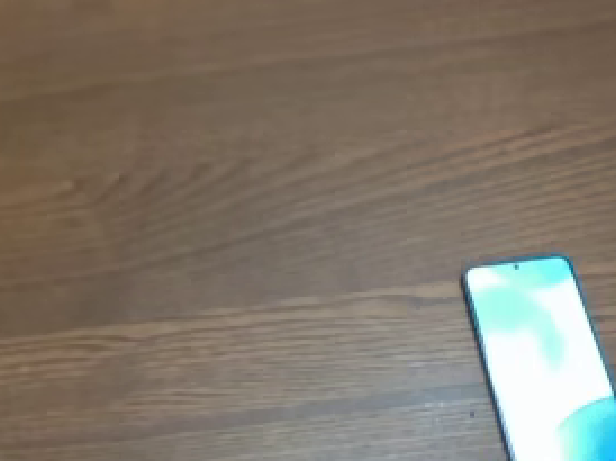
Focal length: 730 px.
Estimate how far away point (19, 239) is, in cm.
53.2
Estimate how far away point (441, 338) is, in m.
0.486
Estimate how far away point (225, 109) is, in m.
0.581
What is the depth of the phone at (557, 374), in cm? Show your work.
Real size ~ 7.6 cm
Edge pixels: (493, 392), (604, 361)
Size in the image = sqrt((604 - 493)**2 + (392 - 361)**2) = 115 px
Depth = focal length * real size / size in the image = 730 * 7.6 / 115 = 48.2 cm
